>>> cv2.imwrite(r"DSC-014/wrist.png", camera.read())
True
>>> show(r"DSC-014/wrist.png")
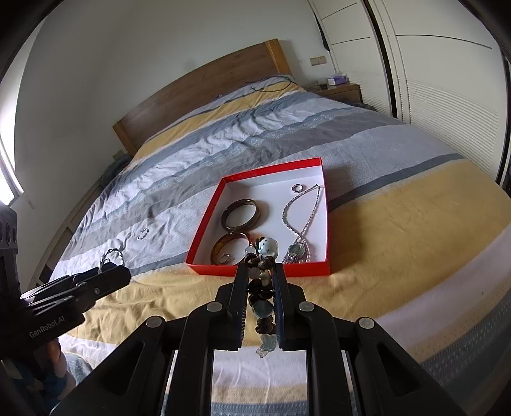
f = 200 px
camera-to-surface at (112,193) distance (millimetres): 1107
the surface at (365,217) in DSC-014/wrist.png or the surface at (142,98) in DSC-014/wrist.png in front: surface at (365,217) in DSC-014/wrist.png
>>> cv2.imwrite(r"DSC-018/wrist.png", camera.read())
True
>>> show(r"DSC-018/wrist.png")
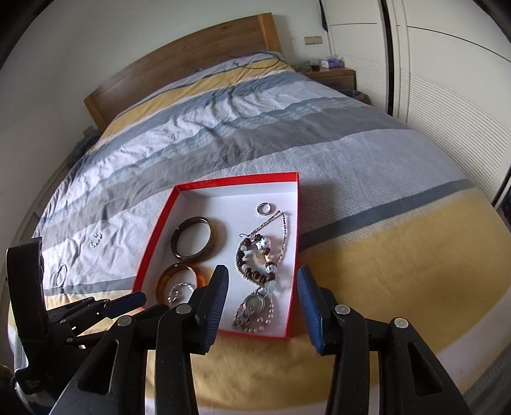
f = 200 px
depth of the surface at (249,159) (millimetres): 380
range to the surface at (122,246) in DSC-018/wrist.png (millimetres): 329
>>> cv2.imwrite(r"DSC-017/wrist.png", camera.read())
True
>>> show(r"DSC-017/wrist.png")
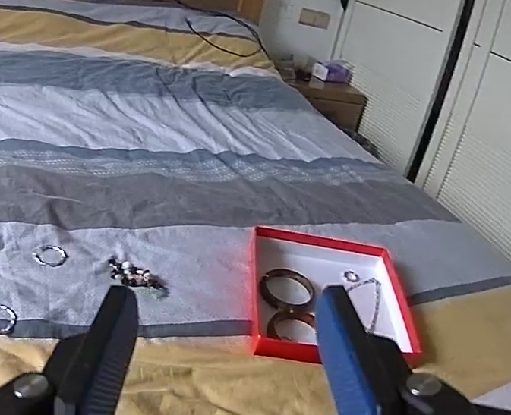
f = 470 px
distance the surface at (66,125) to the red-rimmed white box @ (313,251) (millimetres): 561
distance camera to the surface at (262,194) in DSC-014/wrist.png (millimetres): 376
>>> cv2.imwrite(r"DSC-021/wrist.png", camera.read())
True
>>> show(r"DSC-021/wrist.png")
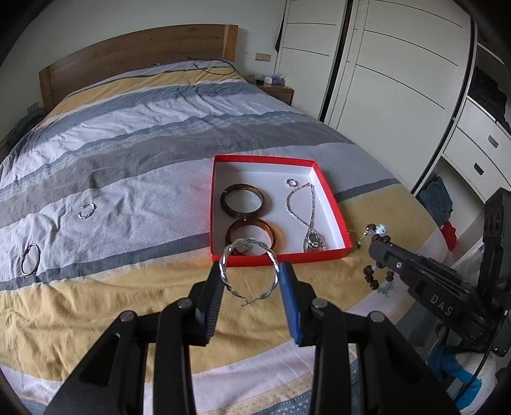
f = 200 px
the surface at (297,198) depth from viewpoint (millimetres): 361
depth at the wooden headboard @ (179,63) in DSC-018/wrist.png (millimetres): 1304
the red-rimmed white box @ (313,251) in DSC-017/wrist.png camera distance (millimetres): 680
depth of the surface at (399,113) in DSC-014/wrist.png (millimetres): 1007
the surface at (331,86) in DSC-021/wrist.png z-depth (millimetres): 1193
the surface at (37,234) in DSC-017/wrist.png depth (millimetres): 574
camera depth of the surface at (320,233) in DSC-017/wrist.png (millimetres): 745
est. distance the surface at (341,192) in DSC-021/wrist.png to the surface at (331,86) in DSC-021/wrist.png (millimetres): 1319
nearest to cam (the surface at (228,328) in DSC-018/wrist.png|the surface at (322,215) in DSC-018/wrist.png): surface at (228,328) in DSC-018/wrist.png
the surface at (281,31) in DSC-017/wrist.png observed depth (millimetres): 2228
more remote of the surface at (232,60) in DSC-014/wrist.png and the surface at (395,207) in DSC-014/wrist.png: surface at (232,60) in DSC-014/wrist.png
